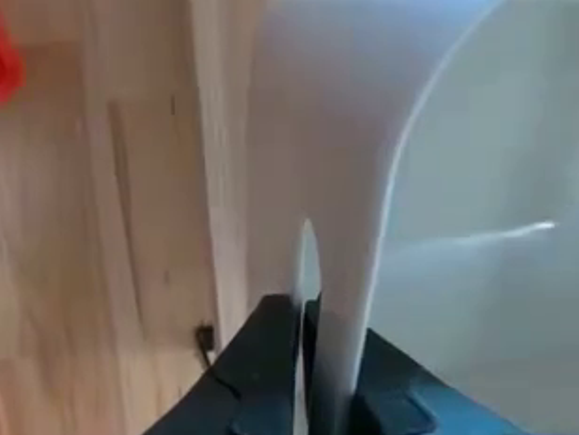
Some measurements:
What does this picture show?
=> A close-up view from a gripper with dark fingers at the rim of a smooth, whitish, curved container, with light wood beside it and a bit of something red at the left edge.
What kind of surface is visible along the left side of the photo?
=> A light wooden surface
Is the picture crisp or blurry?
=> Somewhat blurry
Which is more close to camera, the white basket seen at 531,159 or the spot at pixel 111,403?
=> The white basket seen at 531,159.
